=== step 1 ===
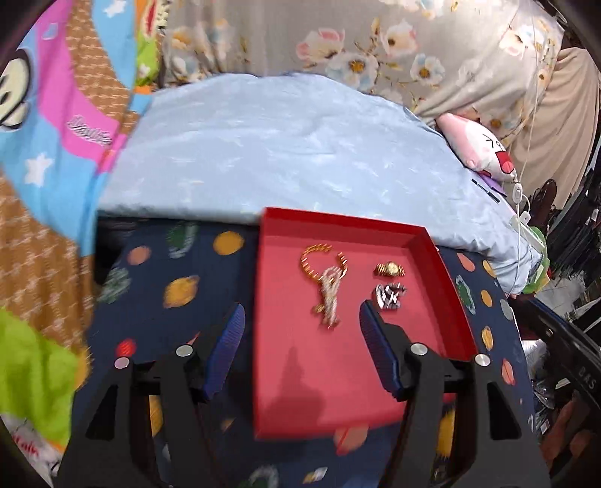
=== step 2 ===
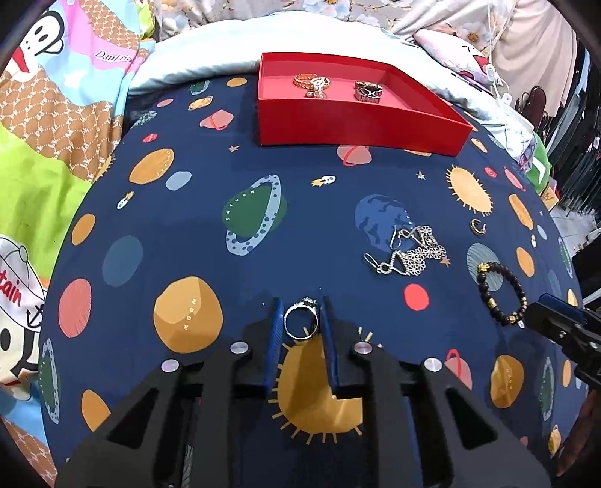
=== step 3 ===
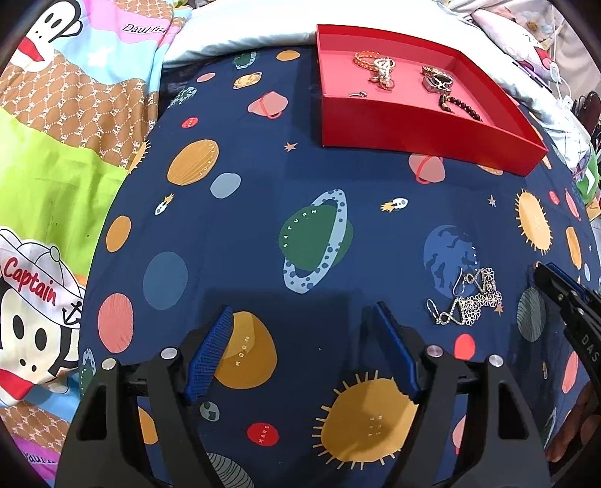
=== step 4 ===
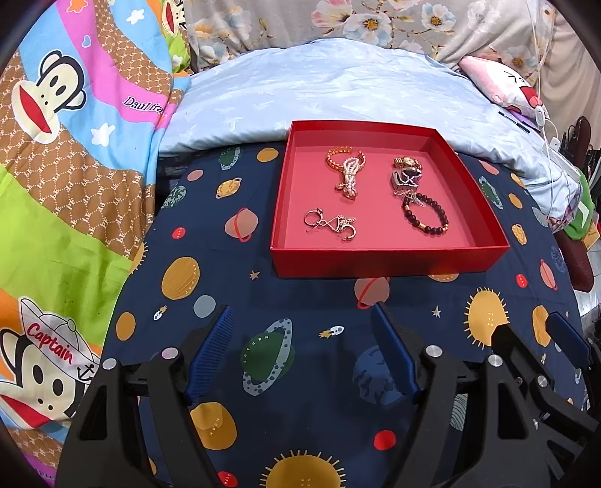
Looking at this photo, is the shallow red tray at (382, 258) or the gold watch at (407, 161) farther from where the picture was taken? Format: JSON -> {"estimate": "gold watch"}
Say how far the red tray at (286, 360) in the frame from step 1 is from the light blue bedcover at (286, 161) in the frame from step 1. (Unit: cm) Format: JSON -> {"estimate_cm": 30.7}
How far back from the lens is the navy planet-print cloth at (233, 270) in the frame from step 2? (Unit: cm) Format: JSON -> {"estimate_cm": 13.9}
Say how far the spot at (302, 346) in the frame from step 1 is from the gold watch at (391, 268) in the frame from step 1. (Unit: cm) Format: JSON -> {"estimate_cm": 16.1}
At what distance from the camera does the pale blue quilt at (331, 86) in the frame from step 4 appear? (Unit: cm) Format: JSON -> {"estimate_cm": 44.9}
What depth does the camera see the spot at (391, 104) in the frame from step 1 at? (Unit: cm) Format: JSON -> {"estimate_cm": 85.3}
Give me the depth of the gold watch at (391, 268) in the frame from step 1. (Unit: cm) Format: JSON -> {"estimate_cm": 29.8}
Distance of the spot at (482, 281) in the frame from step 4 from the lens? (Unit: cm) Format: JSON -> {"estimate_cm": 19.9}
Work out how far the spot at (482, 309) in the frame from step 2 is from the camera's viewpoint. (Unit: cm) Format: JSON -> {"estimate_cm": 13.4}
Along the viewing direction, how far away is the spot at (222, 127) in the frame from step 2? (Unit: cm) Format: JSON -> {"estimate_cm": 22.4}
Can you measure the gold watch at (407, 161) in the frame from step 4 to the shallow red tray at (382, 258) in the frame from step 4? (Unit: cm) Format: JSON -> {"estimate_cm": 19.7}
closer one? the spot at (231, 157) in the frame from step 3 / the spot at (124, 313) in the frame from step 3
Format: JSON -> {"estimate": "spot at (124, 313) in the frame from step 3"}
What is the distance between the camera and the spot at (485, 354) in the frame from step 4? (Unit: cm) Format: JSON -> {"estimate_cm": 15.6}
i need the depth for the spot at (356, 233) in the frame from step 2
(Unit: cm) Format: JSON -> {"estimate_cm": 16.0}
